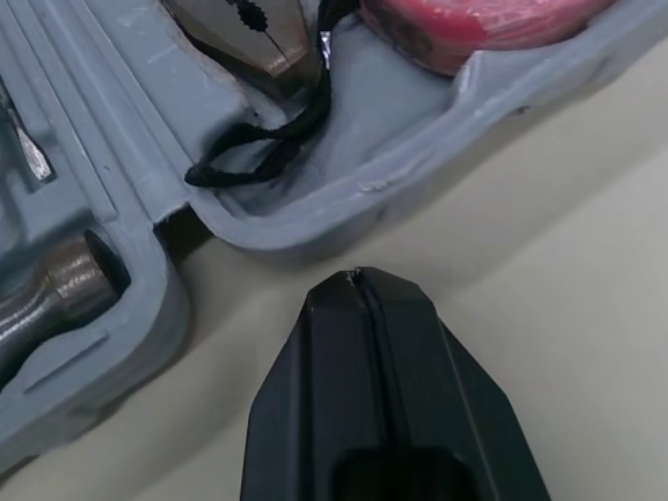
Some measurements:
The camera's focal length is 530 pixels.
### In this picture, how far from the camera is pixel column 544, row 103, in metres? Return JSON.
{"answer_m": 0.111}

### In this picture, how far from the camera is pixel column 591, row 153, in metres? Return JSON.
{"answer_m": 0.109}

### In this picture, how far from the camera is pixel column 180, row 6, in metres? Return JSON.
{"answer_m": 0.120}

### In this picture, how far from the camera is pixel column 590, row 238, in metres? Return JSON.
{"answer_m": 0.102}

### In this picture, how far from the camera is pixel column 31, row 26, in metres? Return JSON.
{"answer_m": 0.121}

